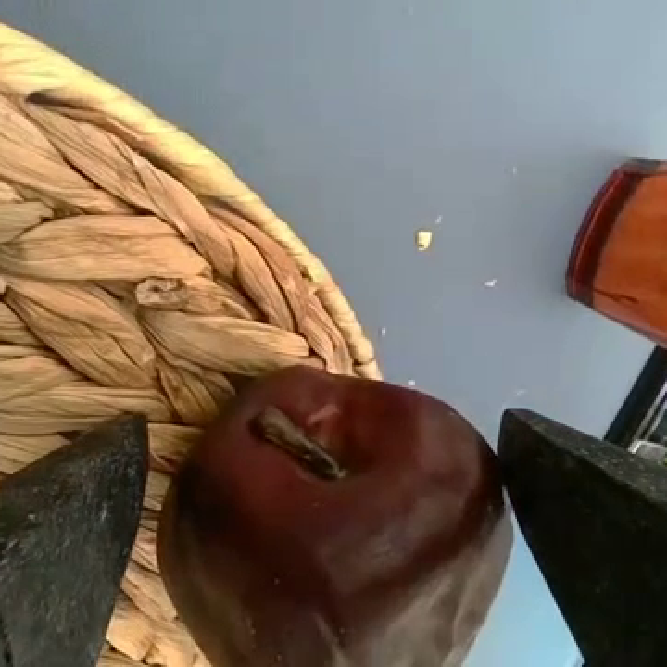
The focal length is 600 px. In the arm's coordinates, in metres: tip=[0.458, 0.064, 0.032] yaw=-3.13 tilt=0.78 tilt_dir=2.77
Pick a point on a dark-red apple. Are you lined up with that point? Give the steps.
Dark-red apple: pixel (332, 519)
Spot straight below the gripper: (325, 443)
Error right in the image ≈ -0.015 m
Error up in the image ≈ 0.005 m (as if seen from straight overhead; perspective puts the point's pixel below the landing spot)
Image right, in the arm's axes = (cos(yaw), sin(yaw)) = (cos(-3.13), sin(-3.13)) = (-1.000, -0.012)
Image up, in the arm's axes = (-sin(yaw), cos(yaw)) = (0.012, -1.000)
Move = error right × image right + error up × image up = -0.015 × (-1.000, -0.012) + 0.005 × (0.012, -1.000) = (0.015, -0.005) m
Target = tip + move = (0.458, 0.064) + (0.015, -0.005) = (0.473, 0.059) m
Distance to move = √(0.015² + (-0.005)²) = 0.016 m
Lined up (within 0.02 m)? 0.016 < 0.02, so yes
